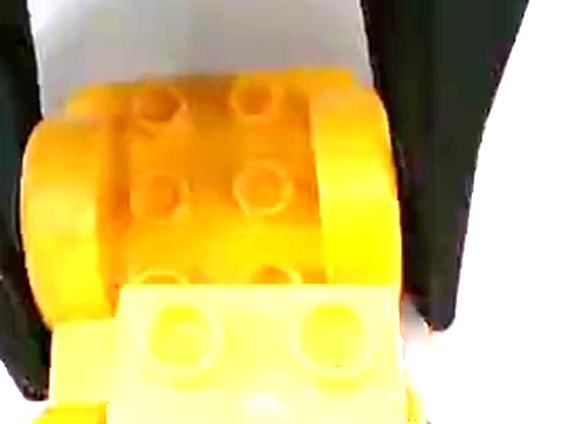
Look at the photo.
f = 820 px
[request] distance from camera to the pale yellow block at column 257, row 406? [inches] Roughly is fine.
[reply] Approximately 3 in.
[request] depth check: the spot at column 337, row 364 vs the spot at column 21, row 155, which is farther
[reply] The spot at column 21, row 155.
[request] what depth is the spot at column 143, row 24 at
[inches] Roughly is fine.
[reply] Approximately 7 in.
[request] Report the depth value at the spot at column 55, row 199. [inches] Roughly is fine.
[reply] Approximately 4 in.
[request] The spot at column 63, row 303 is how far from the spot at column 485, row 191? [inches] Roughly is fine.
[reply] Approximately 3 in.
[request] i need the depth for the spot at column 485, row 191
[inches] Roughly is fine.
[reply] Approximately 6 in.
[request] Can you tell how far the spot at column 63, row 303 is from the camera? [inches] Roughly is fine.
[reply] Approximately 4 in.
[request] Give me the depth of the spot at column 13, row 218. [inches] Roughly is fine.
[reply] Approximately 5 in.
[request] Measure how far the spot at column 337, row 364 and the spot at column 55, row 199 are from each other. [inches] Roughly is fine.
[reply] Approximately 2 in.
